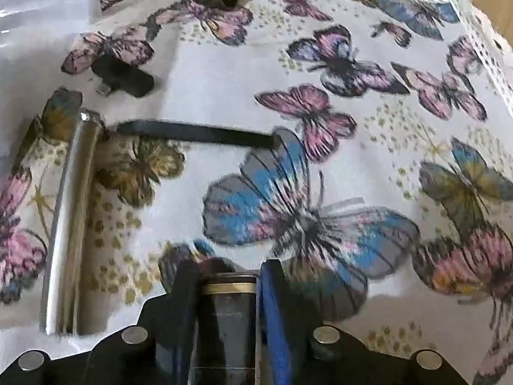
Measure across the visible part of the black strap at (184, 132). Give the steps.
True size ≈ 8.0 cm
Edges: (116, 125), (275, 142)
Size in pixels = √((275 - 116)² + (142 - 125)²) = 160 px
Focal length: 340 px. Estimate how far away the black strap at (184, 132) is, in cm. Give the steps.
Distance from the camera = focal length · true size / size in pixels = 340 · 8.0 / 160 = 17.0 cm
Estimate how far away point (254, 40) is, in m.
0.212
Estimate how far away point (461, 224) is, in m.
0.139
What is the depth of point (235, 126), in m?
0.170
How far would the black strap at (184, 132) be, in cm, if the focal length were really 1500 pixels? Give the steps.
Distance from the camera = focal length · true size / size in pixels = 1500 · 8.0 / 160 = 75.0 cm
